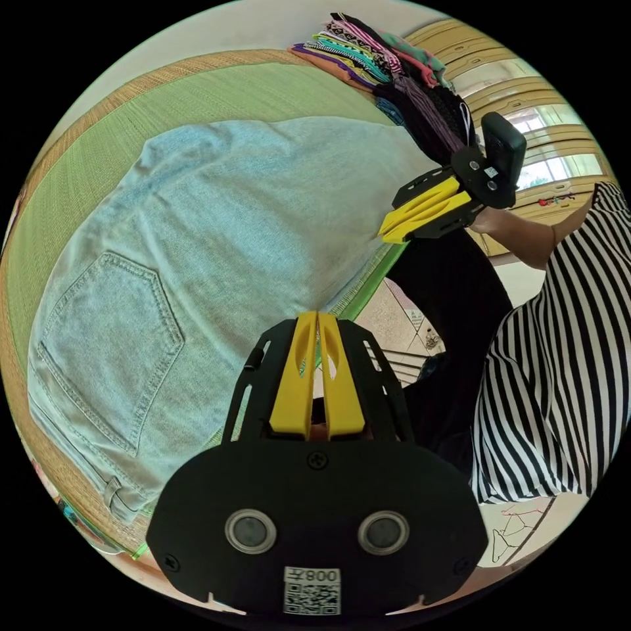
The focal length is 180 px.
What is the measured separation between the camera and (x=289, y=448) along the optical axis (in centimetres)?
5.1

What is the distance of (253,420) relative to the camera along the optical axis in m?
0.063

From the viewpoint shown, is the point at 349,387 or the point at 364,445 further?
the point at 349,387

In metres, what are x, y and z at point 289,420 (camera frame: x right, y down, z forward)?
(-0.011, 0.037, 0.065)

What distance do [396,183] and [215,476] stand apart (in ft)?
1.567

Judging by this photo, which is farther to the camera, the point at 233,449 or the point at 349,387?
the point at 349,387

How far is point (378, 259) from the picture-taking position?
26.6 cm

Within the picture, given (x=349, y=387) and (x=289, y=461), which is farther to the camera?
(x=349, y=387)

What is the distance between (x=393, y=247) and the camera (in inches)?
11.14

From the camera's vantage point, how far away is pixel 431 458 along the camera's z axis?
0.045m

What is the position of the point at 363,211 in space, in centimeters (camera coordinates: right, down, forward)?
(7.1, -17.9, 26.3)

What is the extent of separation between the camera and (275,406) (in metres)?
0.069

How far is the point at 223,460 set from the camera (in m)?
0.045

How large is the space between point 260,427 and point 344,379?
4.1 centimetres

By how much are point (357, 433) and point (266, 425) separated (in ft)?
0.116

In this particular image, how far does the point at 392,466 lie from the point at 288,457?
0.106 ft

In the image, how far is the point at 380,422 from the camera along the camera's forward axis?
0.063 metres

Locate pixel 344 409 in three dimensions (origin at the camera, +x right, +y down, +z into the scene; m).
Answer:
(0.010, 0.034, 0.068)

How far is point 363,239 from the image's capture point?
25.6cm

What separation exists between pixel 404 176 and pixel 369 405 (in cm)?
48.6
